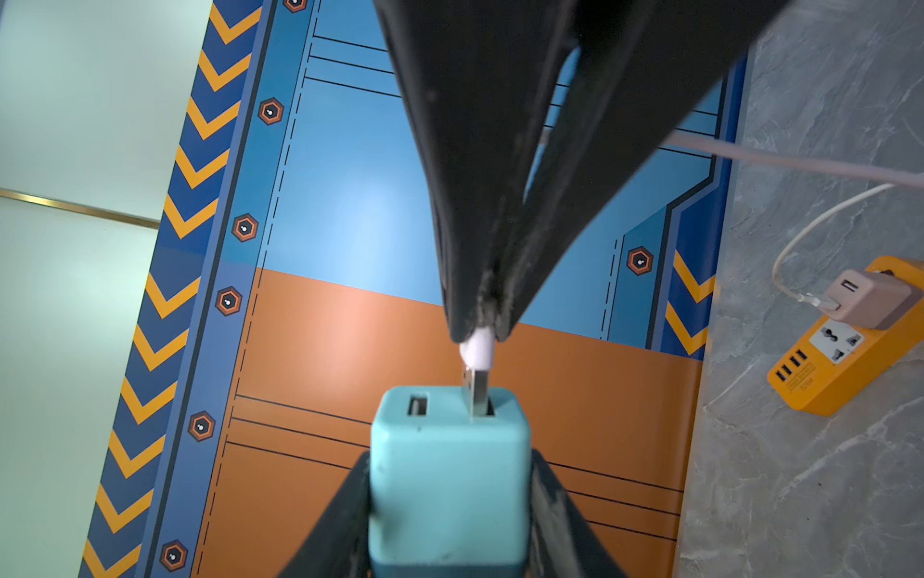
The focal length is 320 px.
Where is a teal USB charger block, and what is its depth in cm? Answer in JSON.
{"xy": [450, 462], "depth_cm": 7.5}
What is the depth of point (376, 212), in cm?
55.7
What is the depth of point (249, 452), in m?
0.532
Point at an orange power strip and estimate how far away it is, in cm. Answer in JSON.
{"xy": [823, 372], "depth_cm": 32.5}
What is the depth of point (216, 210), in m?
0.558
